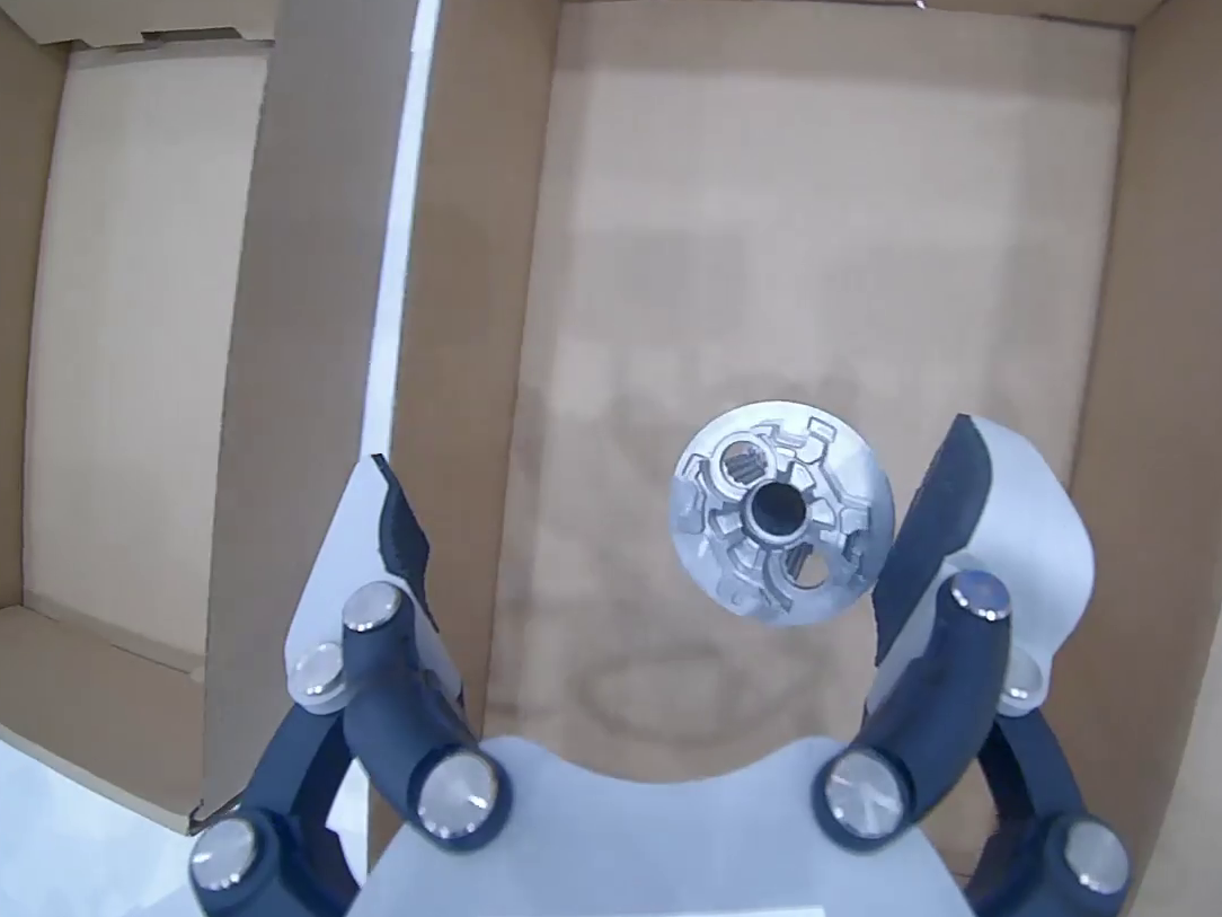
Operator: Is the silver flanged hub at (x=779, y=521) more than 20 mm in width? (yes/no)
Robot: Yes.
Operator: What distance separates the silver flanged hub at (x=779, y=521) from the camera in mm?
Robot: Approximately 103 mm.
